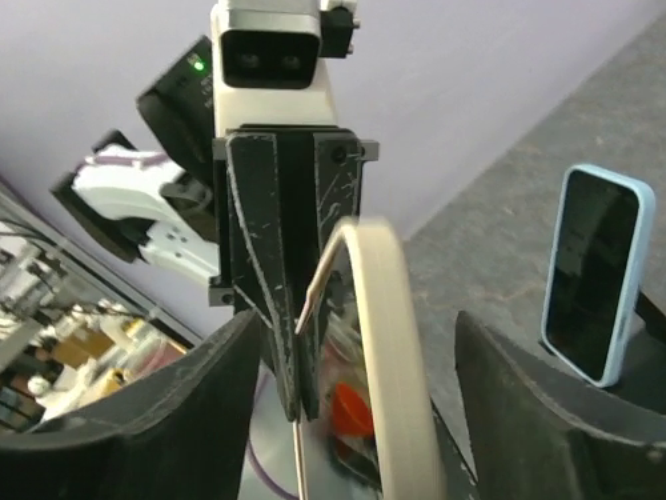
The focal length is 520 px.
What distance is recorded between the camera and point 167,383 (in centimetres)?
9.5

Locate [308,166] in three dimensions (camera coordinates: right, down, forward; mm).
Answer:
(-11, -40, 248)

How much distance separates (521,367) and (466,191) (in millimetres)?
748

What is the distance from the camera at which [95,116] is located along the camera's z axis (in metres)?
0.74

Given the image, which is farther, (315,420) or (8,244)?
(8,244)

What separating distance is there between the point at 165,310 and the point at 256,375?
0.78 m

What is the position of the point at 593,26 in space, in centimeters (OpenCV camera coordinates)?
(43.3, -37.3, 83.4)

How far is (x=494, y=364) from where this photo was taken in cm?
10.1

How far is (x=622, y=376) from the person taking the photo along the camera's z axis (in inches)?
16.92

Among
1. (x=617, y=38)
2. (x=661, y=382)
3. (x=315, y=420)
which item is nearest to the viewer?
(x=315, y=420)

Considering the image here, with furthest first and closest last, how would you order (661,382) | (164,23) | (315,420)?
(164,23) > (661,382) > (315,420)

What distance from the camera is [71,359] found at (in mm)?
1450

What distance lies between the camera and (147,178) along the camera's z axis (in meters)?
0.46

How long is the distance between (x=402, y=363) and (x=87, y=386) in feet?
4.73

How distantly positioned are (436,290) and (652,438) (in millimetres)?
650

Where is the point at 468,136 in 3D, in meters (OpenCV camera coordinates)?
(0.230, -0.193, 0.873)

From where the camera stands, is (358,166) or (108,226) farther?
(108,226)

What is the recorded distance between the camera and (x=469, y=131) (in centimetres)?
86.9

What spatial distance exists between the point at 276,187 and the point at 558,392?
168mm

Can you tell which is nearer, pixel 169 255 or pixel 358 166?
pixel 358 166

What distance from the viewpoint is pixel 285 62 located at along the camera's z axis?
0.23 m

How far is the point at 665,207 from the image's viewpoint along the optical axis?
524 mm

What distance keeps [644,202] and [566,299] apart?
10.7 centimetres
